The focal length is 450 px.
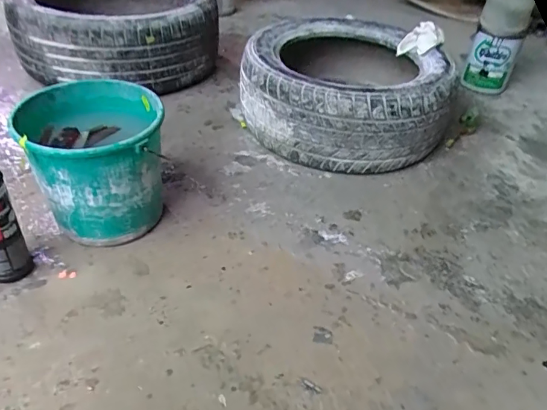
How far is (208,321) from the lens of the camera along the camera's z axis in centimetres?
83.2

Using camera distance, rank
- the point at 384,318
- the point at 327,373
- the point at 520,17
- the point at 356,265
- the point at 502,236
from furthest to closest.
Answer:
the point at 520,17, the point at 502,236, the point at 356,265, the point at 384,318, the point at 327,373

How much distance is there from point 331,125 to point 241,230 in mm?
351

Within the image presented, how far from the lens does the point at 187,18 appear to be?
145.8 cm

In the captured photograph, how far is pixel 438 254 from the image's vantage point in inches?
39.87

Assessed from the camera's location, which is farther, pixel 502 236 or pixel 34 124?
pixel 502 236

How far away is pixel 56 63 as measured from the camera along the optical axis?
1346 millimetres

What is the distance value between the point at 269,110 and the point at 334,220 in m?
0.355

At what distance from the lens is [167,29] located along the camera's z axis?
138.7cm

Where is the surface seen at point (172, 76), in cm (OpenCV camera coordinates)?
(-34.4, -43.8, 152.7)

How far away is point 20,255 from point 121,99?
0.386 meters

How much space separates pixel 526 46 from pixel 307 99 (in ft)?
5.291

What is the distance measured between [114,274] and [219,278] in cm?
21.0

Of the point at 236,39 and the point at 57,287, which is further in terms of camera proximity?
the point at 236,39

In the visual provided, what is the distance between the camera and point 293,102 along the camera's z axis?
3.730 ft

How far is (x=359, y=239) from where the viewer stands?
1023mm

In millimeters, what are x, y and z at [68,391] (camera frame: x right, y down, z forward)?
(-325, 296, 710)

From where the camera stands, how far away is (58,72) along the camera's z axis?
137.6 cm

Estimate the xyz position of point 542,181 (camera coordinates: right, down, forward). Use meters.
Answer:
(0.775, -0.067, 1.290)

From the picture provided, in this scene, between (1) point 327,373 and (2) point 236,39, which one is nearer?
(1) point 327,373

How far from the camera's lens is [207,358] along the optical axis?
77.1 centimetres

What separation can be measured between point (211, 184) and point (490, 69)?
1.200 metres

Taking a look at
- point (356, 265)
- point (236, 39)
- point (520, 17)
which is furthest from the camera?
point (236, 39)
